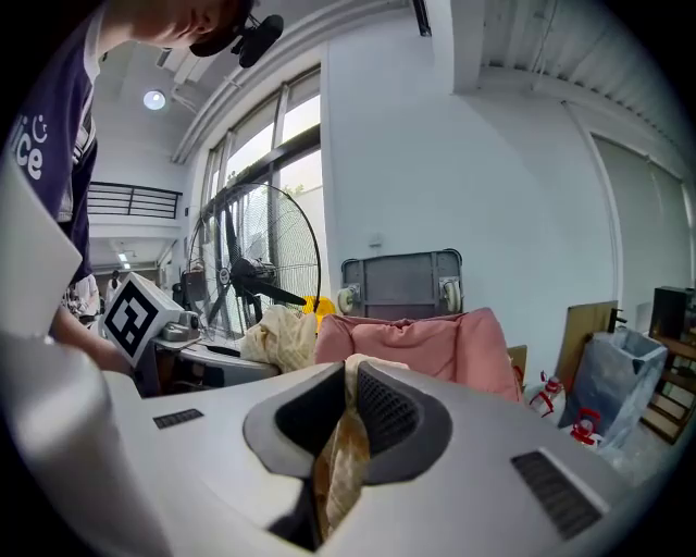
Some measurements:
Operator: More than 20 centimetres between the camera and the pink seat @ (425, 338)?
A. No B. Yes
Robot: B
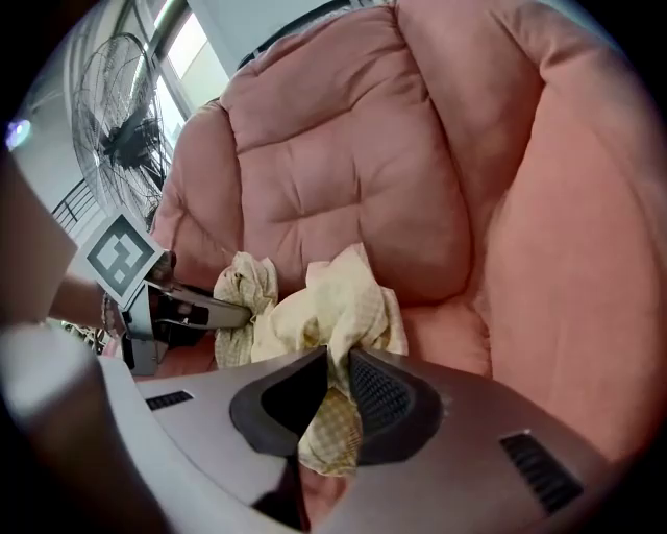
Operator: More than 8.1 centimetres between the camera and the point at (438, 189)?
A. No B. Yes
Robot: B
